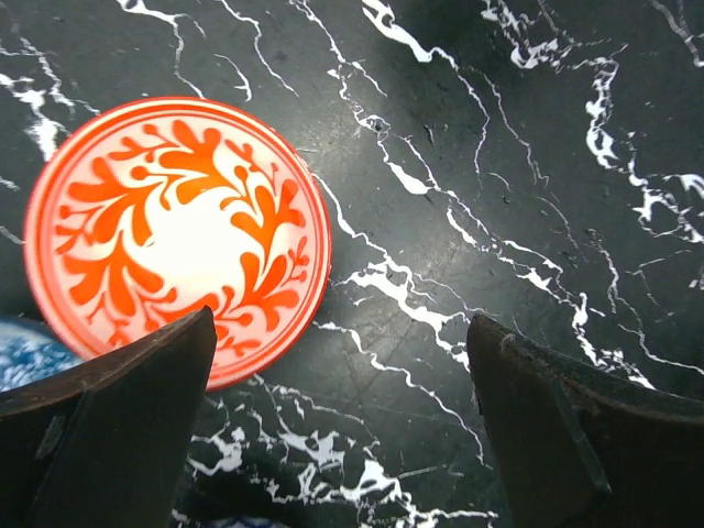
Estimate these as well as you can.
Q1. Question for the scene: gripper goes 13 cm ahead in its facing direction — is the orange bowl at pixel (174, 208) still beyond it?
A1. No

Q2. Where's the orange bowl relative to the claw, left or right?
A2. Left

